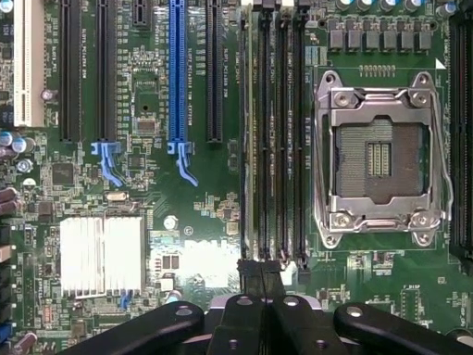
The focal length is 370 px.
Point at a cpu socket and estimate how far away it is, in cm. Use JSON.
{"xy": [379, 167], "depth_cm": 21.6}
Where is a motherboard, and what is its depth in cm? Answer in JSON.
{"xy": [290, 86], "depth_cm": 21.6}
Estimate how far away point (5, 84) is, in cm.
21.0
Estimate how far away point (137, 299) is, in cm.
21.3
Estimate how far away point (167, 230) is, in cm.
21.4
